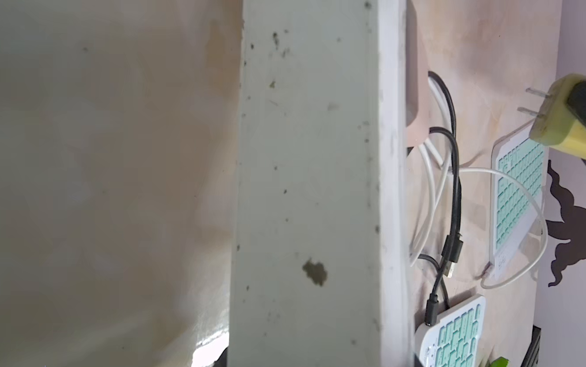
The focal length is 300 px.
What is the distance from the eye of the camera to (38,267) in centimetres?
7.7

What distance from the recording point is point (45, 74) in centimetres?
7.6

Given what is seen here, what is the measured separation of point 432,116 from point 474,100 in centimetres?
8.5

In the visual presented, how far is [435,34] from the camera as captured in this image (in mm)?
201

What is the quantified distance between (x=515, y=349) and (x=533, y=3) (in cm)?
50.6

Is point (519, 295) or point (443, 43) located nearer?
point (443, 43)

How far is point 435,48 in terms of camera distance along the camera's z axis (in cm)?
20.3

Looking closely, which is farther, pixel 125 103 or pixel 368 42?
pixel 125 103

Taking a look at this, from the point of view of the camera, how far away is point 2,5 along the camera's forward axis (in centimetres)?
7.1

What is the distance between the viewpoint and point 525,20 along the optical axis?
0.35m

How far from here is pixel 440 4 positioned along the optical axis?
20.3 centimetres

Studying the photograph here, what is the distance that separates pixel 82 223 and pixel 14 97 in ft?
0.10

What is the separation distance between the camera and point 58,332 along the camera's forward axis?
0.265 ft

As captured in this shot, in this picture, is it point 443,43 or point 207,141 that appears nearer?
point 207,141

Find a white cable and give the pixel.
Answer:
(475, 169)

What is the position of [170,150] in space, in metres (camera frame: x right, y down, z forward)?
(-0.038, -0.010, 0.096)

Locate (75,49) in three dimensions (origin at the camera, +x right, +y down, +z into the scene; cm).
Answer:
(-5.4, -3.1, 7.9)

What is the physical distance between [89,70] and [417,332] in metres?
0.24
